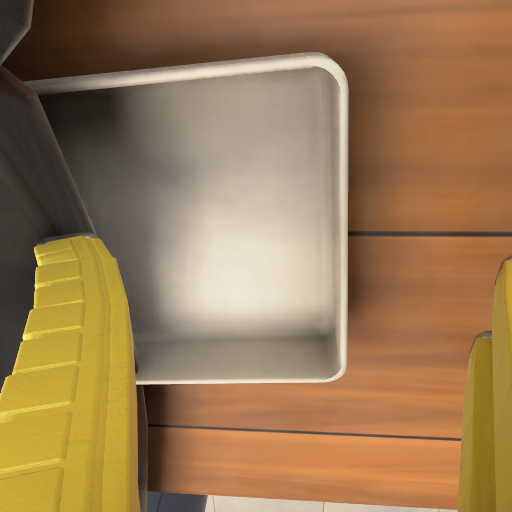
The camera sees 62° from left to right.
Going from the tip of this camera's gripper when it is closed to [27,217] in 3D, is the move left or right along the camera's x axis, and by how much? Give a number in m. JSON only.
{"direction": "left", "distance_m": 0.081}

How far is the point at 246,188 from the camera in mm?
180

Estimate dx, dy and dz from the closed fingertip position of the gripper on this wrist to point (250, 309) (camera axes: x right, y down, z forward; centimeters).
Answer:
(-1.7, 1.2, 6.3)

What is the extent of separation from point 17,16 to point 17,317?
93 millimetres

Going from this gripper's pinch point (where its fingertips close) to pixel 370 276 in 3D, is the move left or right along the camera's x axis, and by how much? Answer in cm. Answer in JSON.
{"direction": "right", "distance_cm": 4.0}

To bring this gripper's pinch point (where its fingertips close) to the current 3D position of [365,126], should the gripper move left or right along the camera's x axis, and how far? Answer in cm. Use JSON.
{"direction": "right", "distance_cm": 2.9}

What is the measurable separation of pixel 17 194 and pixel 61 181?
0.048 ft

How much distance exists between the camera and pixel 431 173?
0.173 m

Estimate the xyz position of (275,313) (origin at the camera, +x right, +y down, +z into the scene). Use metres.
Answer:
(0.010, 0.028, 0.209)

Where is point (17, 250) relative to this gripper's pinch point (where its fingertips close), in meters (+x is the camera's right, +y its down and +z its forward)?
(-0.086, -0.016, -0.017)

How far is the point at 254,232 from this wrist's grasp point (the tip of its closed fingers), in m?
0.052

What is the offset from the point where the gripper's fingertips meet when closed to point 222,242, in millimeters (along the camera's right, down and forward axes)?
(-29, -20, 47)

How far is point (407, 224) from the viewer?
0.184m

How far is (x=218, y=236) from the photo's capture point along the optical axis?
7.54 inches

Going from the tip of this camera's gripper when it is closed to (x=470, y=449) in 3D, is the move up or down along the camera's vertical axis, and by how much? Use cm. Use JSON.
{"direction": "down", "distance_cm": 3.4}

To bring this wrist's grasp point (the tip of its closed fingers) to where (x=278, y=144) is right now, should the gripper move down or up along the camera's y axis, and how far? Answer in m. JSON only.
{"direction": "up", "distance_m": 0.059}

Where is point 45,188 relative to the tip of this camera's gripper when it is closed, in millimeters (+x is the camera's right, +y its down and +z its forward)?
(-75, -34, -22)

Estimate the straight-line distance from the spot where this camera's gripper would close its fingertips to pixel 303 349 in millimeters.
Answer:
65

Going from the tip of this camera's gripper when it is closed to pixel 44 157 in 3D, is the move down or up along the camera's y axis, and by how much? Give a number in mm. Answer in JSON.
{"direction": "up", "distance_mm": 42}
